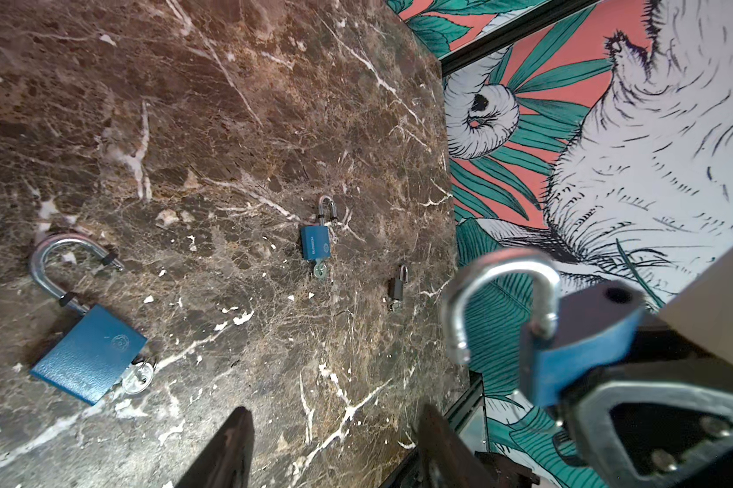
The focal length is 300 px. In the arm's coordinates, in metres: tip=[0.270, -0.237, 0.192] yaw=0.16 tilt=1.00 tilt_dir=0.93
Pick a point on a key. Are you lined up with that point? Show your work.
Key: at (137, 377)
Where the gripper would land if lowered straight down: (145, 358)
Gap right in the image ≈ -0.006 m
Gap up in the image ≈ -0.010 m
Image right, in the arm's axes = (cos(yaw), sin(yaw)) = (cos(0.16), sin(0.16)) = (0.987, 0.159)
Image up, in the arm's axes = (-sin(yaw), cos(yaw)) = (-0.159, 0.987)
Move = gap right × image right + gap up × image up = -0.006 × (0.987, 0.159) + (-0.010) × (-0.159, 0.987) = (-0.004, -0.011) m
Target = tip + move = (0.270, -0.237) + (-0.004, -0.011) = (0.266, -0.248) m
Distance to move = √((-0.004)² + (-0.011)²) = 0.012 m
Lined up (within 0.02 m)? 0.012 < 0.02, so yes
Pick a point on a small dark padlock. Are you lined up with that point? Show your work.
Small dark padlock: at (398, 289)
Where the gripper would land if lowered straight down: (145, 358)
Gap right in the image ≈ 0.332 m
Gap up in the image ≈ 0.056 m
Image right, in the arm's axes = (cos(yaw), sin(yaw)) = (cos(0.16), sin(0.16)) = (0.987, 0.159)
Image up, in the arm's axes = (-sin(yaw), cos(yaw)) = (-0.159, 0.987)
Move = gap right × image right + gap up × image up = 0.332 × (0.987, 0.159) + 0.056 × (-0.159, 0.987) = (0.319, 0.108) m
Target = tip + move = (0.270, -0.237) + (0.319, 0.108) = (0.589, -0.129) m
Distance to move = √(0.319² + 0.108²) = 0.337 m
Lined up (within 0.02 m)? 0.337 ≥ 0.02, so no
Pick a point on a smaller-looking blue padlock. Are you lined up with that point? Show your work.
Smaller-looking blue padlock: at (314, 243)
Where the gripper would land if lowered straight down: (145, 358)
Gap right in the image ≈ 0.149 m
Gap up in the image ≈ 0.097 m
Image right, in the arm's axes = (cos(yaw), sin(yaw)) = (cos(0.16), sin(0.16)) = (0.987, 0.159)
Image up, in the arm's axes = (-sin(yaw), cos(yaw)) = (-0.159, 0.987)
Move = gap right × image right + gap up × image up = 0.149 × (0.987, 0.159) + 0.097 × (-0.159, 0.987) = (0.132, 0.119) m
Target = tip + move = (0.270, -0.237) + (0.132, 0.119) = (0.402, -0.118) m
Distance to move = √(0.132² + 0.119²) = 0.178 m
Lined up (within 0.02 m)? 0.178 ≥ 0.02, so no
